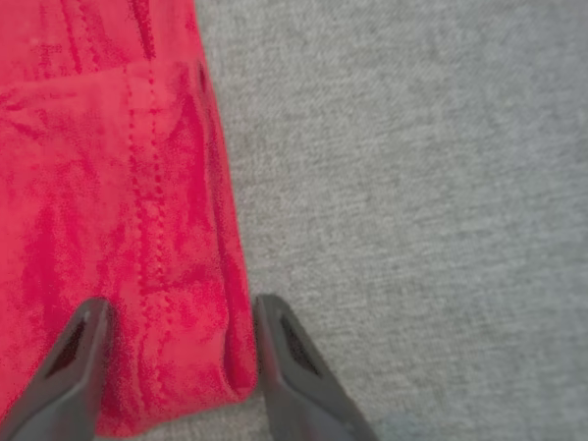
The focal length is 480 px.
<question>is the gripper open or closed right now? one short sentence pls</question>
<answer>The gripper is at least partly open, with a visible gap between its two fingers.</answer>
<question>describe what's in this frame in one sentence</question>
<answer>A close-up of red stitched fabric lying on a grey woven-looking surface, with two dark gripper fingertips at the bottom of the view.</answer>
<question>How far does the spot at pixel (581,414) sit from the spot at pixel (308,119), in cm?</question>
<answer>7.4 cm</answer>
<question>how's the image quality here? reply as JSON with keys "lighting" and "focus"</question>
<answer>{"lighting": "bright enough to see clearly", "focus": "soft, slightly blurry"}</answer>
